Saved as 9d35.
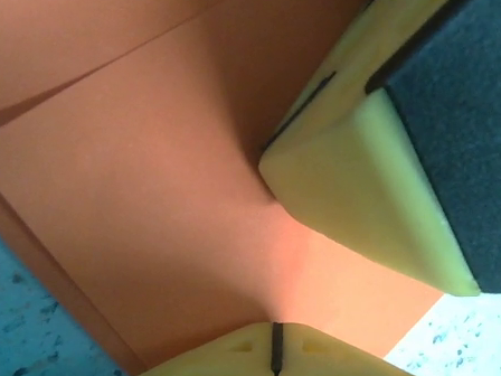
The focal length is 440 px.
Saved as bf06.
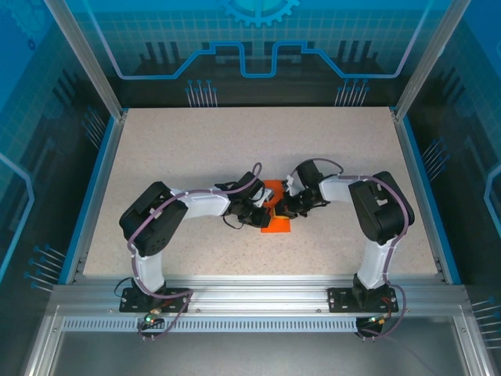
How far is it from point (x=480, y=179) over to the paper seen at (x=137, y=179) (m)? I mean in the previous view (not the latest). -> About 0.053 m, straight-line.
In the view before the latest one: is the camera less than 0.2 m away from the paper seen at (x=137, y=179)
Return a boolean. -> True
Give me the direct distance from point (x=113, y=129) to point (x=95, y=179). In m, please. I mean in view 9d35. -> Roughly 0.009 m in a straight line.
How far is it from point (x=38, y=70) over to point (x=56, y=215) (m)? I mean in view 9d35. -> Close to 0.022 m.
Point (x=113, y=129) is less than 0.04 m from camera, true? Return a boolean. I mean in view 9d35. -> False
